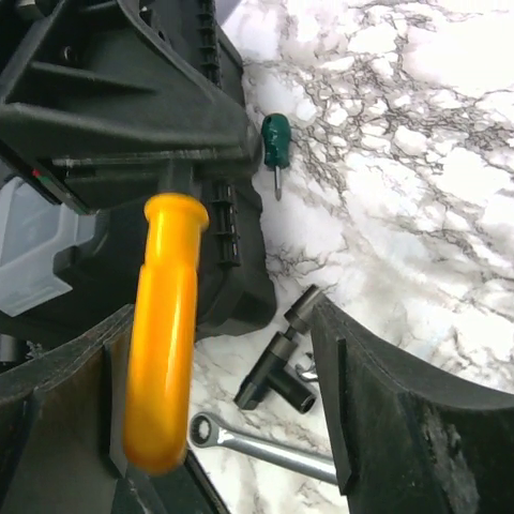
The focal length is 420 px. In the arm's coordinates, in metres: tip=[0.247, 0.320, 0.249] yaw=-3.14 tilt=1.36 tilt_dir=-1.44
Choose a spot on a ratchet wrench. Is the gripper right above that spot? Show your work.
Ratchet wrench: at (208, 431)
Spot straight below the gripper: (230, 314)
Offset right in the image ≈ -0.188 m
Offset up in the image ≈ -0.019 m
Image right, in the arm's axes = (cos(yaw), sin(yaw)) = (cos(-3.14), sin(-3.14)) = (-1.000, -0.002)
Image up, in the arm's axes = (-sin(yaw), cos(yaw)) = (0.002, -1.000)
Move = offset right × image right + offset up × image up = -0.188 × (-1.000, -0.002) + (-0.019) × (0.002, -1.000) = (0.188, 0.019) m
New position = tip + move = (0.247, 0.320) + (0.188, 0.019) = (0.435, 0.339) m
Length of the move = √(0.188² + 0.019²) = 0.189 m
Lined up (within 0.02 m)? 0.189 ≥ 0.02, so no
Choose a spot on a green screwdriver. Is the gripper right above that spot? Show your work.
Green screwdriver: at (274, 125)
Spot straight below the gripper: (230, 314)
Offset right in the image ≈ -0.080 m (measured in the arm's xy plane; from this camera angle, the point appears right of the landing spot)
Offset up in the image ≈ 0.284 m
Image right, in the arm's axes = (cos(yaw), sin(yaw)) = (cos(-3.14), sin(-3.14)) = (-1.000, -0.002)
Image up, in the arm's axes = (-sin(yaw), cos(yaw)) = (0.002, -1.000)
Move = offset right × image right + offset up × image up = -0.080 × (-1.000, -0.002) + 0.284 × (0.002, -1.000) = (0.081, -0.284) m
New position = tip + move = (0.247, 0.320) + (0.081, -0.284) = (0.328, 0.036) m
Length of the move = √(0.081² + (-0.284)²) = 0.295 m
Lined up (within 0.02 m)? 0.295 ≥ 0.02, so no
